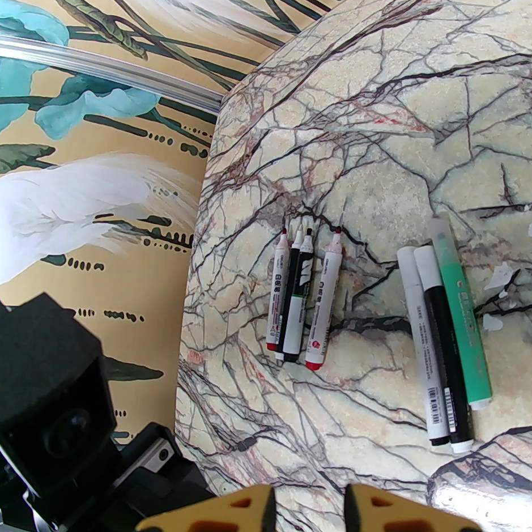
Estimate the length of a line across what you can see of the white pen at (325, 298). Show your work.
Real size ~ 12.8 cm
Opposite edges: (312, 370), (339, 230)
Size in the image = sqrt((339 - 312)**2 + (370 - 230)**2) = 143 px
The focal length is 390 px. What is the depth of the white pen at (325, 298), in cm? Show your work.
Depth = focal length * real size / size in the image = 390 * 12.8 / 143 = 34.9 cm
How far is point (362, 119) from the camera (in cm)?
35.4
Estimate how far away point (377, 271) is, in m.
0.311
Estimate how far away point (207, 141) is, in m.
0.764
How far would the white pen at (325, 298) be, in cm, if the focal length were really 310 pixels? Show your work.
Depth = focal length * real size / size in the image = 310 * 12.8 / 143 = 27.7 cm
